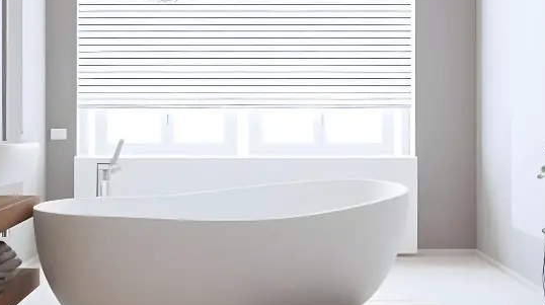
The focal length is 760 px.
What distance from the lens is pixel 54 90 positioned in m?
5.46

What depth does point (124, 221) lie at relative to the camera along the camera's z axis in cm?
299

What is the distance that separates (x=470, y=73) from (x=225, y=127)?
1816 millimetres

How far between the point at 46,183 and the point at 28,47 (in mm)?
1043

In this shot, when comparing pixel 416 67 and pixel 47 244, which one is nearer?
pixel 47 244

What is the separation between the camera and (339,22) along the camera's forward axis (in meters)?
5.50

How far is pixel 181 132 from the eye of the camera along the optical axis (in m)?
5.61

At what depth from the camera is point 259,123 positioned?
5605mm

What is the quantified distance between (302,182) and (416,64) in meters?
1.60

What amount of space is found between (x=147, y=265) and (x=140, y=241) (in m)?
0.10

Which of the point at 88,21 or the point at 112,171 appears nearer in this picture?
the point at 112,171

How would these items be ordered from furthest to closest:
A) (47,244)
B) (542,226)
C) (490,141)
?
(490,141) > (542,226) > (47,244)

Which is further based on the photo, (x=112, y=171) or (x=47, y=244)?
(x=112, y=171)

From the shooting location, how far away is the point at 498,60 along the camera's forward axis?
198 inches

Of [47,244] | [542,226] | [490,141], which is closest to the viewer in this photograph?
[47,244]

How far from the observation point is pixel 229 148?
5.61 meters

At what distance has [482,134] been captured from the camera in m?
5.39

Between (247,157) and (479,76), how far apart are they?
175 centimetres

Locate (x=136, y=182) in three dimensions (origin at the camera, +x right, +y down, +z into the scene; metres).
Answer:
(-0.96, 0.21, 5.34)

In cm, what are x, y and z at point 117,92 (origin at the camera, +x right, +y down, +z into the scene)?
(-113, -43, 549)

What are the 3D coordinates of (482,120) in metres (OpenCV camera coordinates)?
(1.47, -0.23, 5.38)

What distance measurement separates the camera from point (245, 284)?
10.5ft

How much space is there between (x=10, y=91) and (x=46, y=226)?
1500 mm
